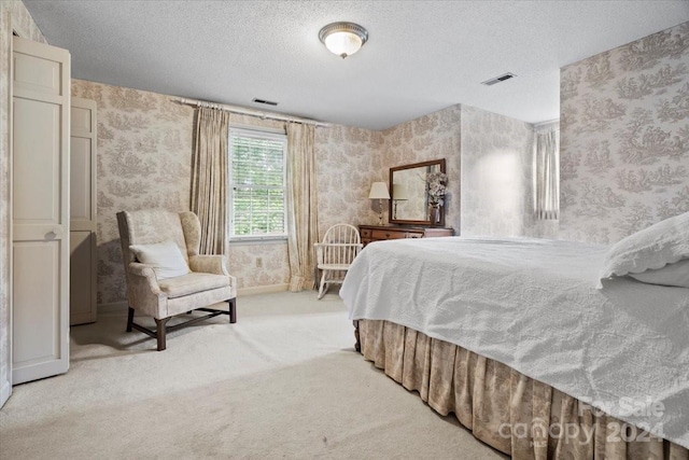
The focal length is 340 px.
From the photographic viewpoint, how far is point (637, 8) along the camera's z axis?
2.21 m

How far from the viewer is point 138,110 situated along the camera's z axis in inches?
144

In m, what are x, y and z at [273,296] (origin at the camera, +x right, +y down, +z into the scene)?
(-0.88, 0.83, 4.21)

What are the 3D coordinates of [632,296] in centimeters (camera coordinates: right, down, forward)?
(90, 21, 105)

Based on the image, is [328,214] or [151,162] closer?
[151,162]

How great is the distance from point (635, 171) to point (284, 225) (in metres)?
3.73

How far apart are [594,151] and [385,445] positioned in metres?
2.94

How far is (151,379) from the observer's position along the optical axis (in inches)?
80.7

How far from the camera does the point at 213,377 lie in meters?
2.09

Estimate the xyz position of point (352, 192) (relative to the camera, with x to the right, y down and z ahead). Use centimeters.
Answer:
(12, -58, 516)

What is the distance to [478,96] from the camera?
3.81m

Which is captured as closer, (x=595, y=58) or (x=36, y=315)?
(x=36, y=315)

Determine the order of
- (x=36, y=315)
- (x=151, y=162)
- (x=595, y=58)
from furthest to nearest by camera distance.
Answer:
(x=151, y=162)
(x=595, y=58)
(x=36, y=315)

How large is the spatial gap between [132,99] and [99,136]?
0.52m

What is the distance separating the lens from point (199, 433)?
154cm

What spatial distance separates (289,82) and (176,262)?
2067 millimetres

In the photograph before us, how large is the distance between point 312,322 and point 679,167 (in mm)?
3136

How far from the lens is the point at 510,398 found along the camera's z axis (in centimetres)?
139

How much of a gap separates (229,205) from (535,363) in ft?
12.3

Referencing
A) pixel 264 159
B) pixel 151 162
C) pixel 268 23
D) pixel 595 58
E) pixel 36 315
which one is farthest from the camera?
pixel 264 159

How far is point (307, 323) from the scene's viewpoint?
124 inches

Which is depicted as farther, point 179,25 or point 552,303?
point 179,25

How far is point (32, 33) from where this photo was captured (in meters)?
2.38
